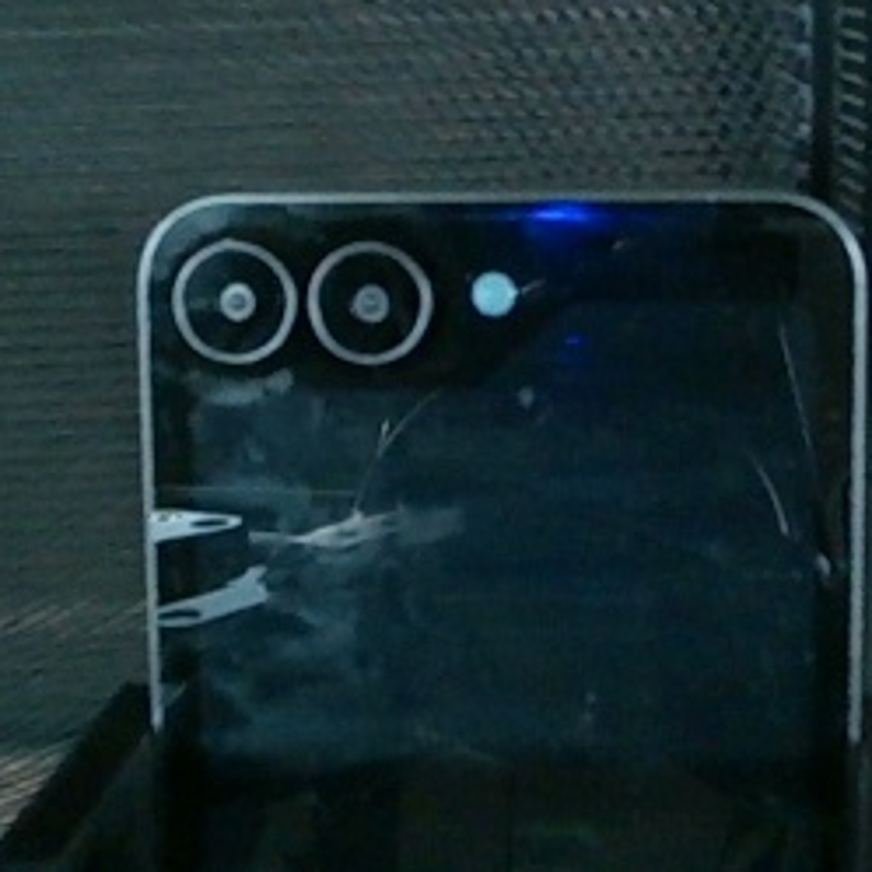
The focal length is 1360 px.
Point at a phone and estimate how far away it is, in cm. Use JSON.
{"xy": [509, 467], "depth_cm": 13.8}
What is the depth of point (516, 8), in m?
0.319
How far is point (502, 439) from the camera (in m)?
0.137
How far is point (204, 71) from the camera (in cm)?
31.9
